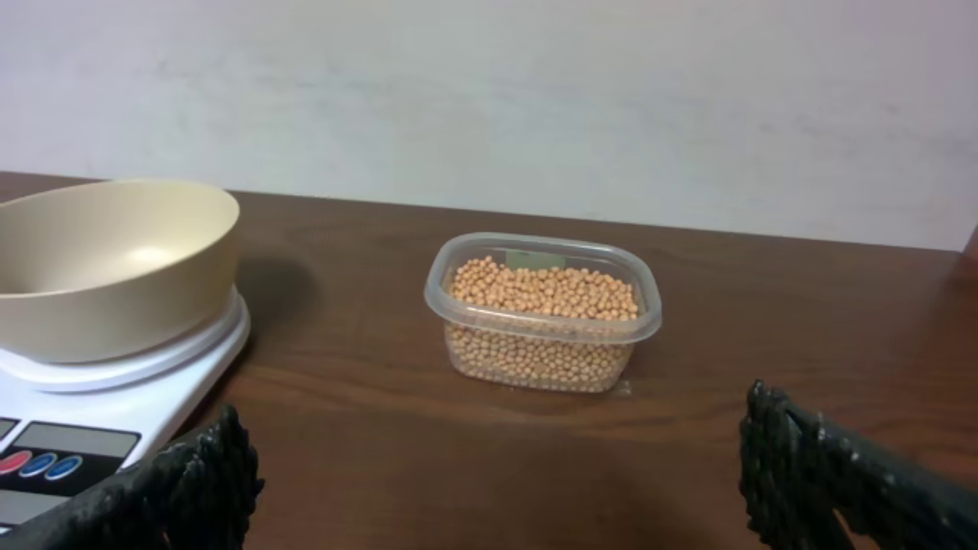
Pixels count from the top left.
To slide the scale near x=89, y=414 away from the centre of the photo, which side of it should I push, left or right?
right

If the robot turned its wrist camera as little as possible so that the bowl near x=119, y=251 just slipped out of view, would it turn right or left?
right

